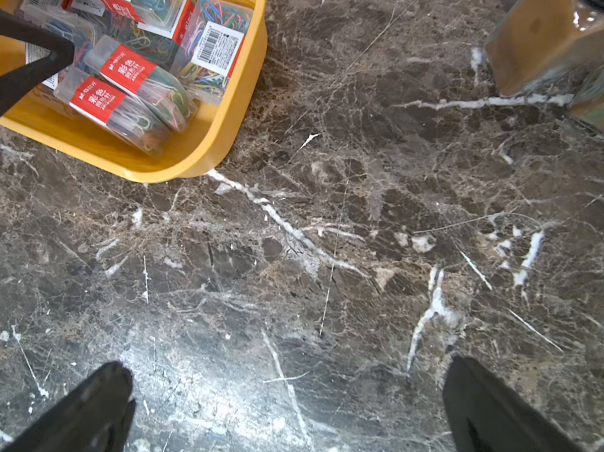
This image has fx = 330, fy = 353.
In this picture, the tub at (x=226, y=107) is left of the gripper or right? Left.
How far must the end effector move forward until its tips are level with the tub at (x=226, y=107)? Approx. 13.8 centimetres.
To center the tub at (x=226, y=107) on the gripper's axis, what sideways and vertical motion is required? 3.9 centimetres to the left, 3.8 centimetres up.
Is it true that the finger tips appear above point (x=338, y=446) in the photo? Yes.
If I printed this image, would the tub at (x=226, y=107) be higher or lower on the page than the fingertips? Higher.
